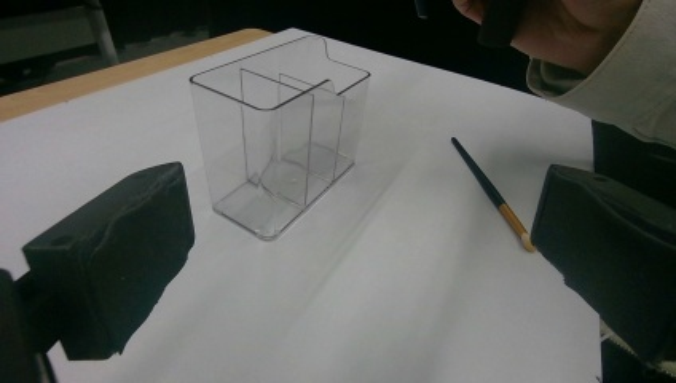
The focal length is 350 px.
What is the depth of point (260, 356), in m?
0.18
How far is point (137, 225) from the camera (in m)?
0.06
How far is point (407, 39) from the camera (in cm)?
80.3
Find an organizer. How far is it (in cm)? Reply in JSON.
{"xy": [267, 152], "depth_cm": 20.0}
